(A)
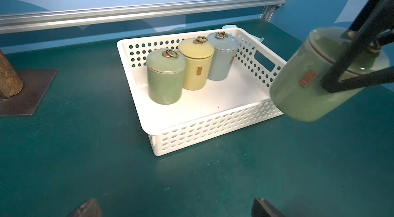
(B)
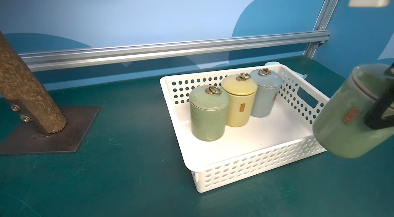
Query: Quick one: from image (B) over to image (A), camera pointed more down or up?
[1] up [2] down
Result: [2]
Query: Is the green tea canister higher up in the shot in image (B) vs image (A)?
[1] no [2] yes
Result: [1]
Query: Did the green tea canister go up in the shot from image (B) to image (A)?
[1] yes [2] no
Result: [1]
